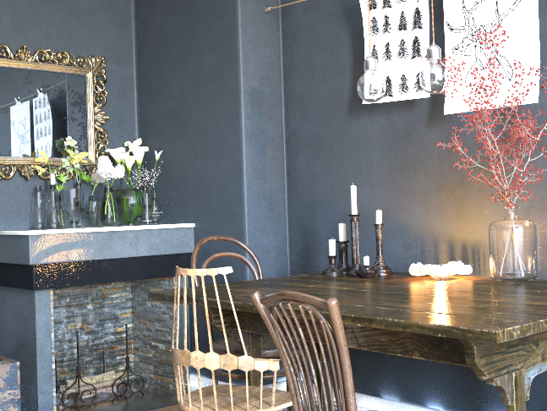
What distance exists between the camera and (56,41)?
179 inches

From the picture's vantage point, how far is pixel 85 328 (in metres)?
4.58

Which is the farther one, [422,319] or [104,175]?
[104,175]

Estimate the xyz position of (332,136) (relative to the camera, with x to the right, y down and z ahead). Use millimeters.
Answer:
(314, -364, 3951)

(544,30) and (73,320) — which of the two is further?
(73,320)

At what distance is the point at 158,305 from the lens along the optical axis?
454 cm

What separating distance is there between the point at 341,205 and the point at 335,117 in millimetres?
460

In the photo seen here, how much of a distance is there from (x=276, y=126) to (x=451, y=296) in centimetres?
197

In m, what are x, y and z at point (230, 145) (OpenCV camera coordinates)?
(-0.24, -0.33, 4.14)

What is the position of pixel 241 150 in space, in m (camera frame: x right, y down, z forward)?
(-0.17, -0.30, 4.06)

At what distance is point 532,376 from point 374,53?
1.88 m

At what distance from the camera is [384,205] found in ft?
12.1

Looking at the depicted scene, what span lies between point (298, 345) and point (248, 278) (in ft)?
6.72

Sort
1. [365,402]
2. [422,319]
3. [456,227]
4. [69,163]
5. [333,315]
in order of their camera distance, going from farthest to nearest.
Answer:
[69,163] > [365,402] > [456,227] > [422,319] > [333,315]

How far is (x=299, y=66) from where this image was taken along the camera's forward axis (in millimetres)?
4138

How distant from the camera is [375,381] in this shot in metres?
3.76

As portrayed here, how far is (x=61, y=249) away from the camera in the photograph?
154 inches

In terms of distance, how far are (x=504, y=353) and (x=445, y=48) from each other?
5.30 feet

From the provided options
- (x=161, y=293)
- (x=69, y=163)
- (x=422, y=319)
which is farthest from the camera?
(x=69, y=163)

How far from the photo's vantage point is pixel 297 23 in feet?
13.6

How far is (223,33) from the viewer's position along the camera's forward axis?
4.16 metres

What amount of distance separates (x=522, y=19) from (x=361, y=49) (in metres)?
0.98

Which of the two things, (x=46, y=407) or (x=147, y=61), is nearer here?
(x=46, y=407)
